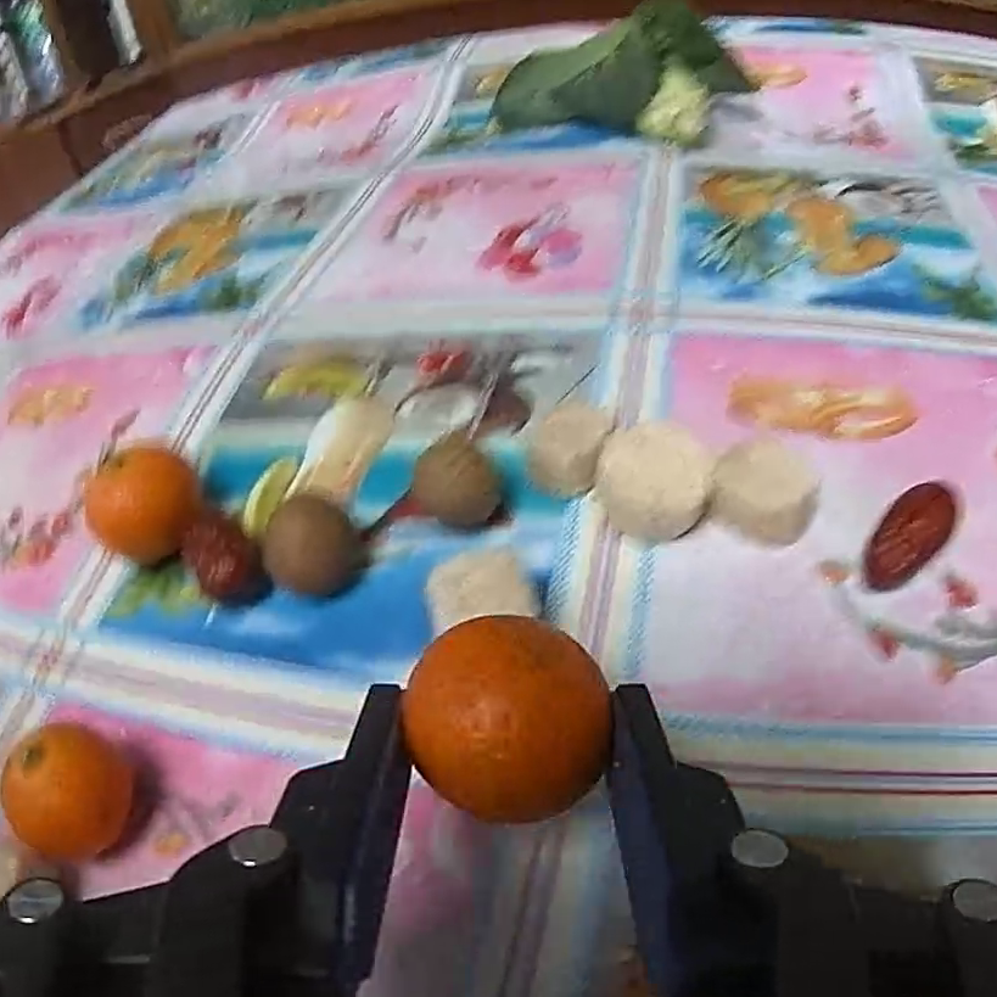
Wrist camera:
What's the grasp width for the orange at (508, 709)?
It measures about 31 millimetres.
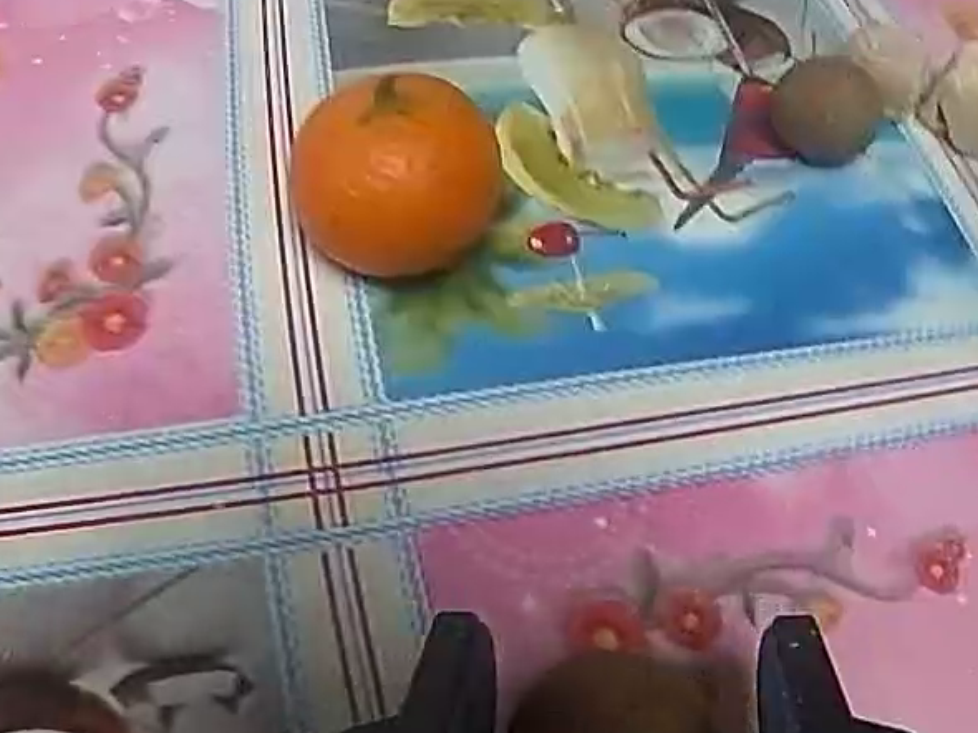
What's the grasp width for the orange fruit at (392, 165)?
It measures about 34 millimetres.
